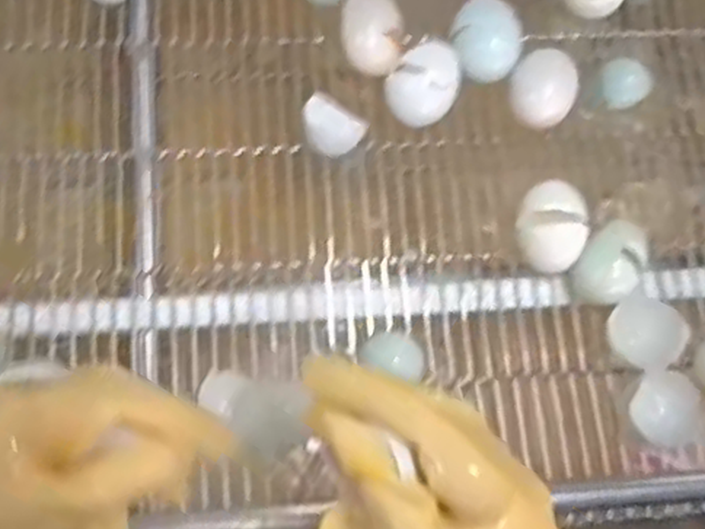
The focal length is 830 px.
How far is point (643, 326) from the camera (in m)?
0.525
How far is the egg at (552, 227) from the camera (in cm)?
55.3
